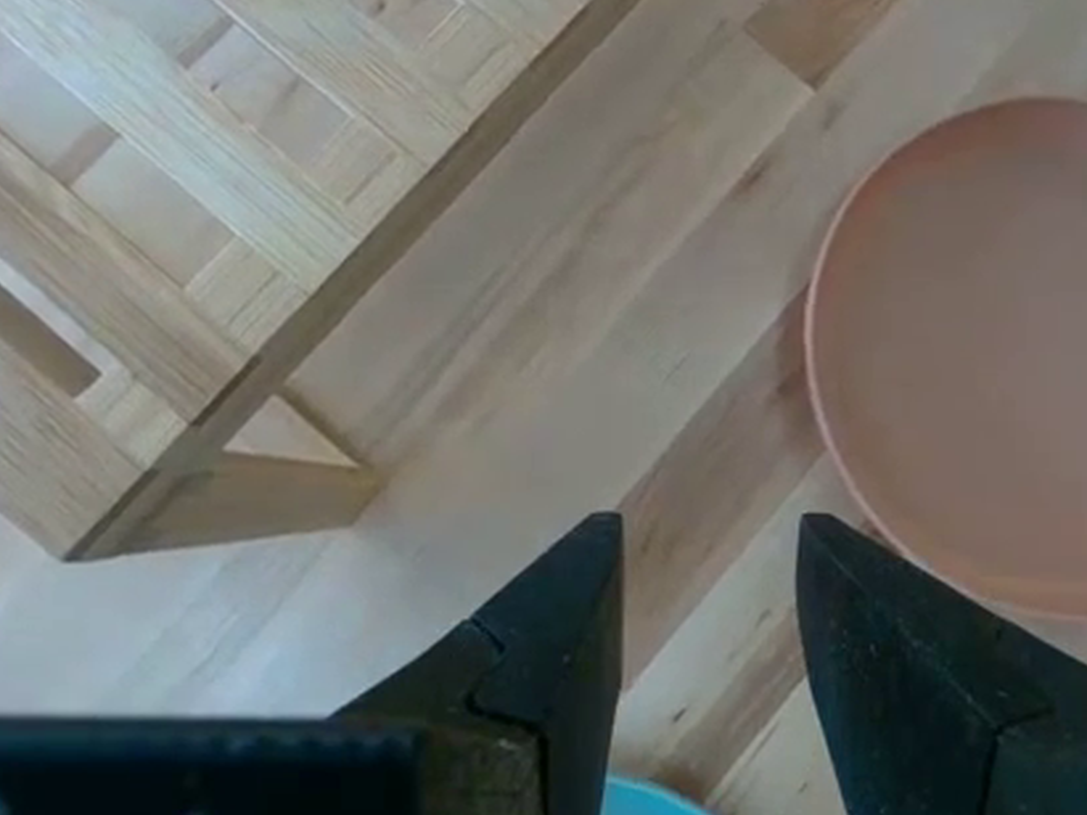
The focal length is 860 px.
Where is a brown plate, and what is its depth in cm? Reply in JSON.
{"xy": [1064, 334], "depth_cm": 32.2}
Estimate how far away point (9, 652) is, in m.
0.286
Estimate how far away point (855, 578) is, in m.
0.085
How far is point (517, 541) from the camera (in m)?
0.301
